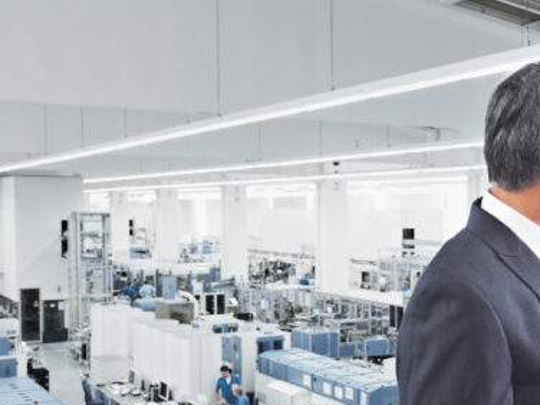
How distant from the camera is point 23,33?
23.8ft

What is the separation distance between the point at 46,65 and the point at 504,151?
6.69 m

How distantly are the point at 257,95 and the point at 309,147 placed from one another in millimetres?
7734

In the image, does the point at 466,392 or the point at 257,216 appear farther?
the point at 257,216

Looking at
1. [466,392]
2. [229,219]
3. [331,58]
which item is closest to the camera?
[466,392]

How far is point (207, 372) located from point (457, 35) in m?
5.52

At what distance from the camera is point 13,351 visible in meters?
14.5

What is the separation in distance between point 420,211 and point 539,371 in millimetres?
22726

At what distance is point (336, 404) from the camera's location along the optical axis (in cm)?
971

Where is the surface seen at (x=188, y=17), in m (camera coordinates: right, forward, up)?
(-0.69, 7.90, 1.66)

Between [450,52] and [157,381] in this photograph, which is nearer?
[450,52]

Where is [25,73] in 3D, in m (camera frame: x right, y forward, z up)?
(-1.92, 7.27, 1.02)

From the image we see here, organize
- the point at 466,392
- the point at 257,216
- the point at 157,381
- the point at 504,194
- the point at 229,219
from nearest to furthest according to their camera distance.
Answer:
the point at 466,392, the point at 504,194, the point at 157,381, the point at 229,219, the point at 257,216

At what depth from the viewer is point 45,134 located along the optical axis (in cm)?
1432

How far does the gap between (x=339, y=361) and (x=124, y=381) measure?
3.86m

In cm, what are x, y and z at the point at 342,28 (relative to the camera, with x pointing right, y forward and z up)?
(76, 860, 177)

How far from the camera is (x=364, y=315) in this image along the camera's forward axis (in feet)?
58.0

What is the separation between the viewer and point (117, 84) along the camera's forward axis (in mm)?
7563

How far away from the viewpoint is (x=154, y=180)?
77.6ft

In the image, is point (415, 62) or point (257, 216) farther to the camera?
point (257, 216)

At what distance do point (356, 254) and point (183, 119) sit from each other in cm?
1247

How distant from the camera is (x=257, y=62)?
26.9 ft

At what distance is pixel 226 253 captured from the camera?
24.6 metres
